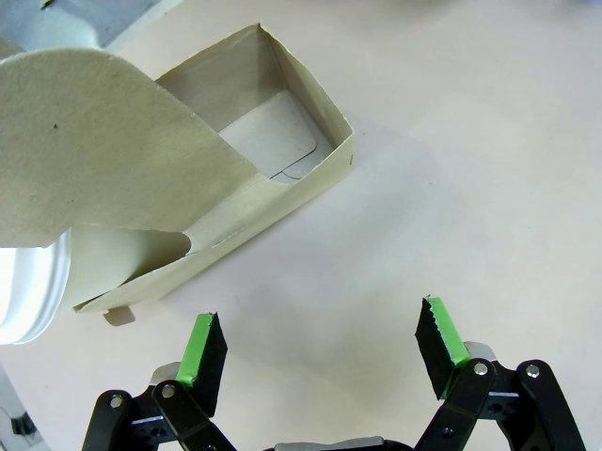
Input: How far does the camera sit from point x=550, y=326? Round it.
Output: 0.21 m or so.
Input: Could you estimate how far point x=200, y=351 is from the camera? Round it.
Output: The camera is 0.11 m from point x=200, y=351.
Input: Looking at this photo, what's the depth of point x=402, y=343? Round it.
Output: Its depth is about 0.23 m.
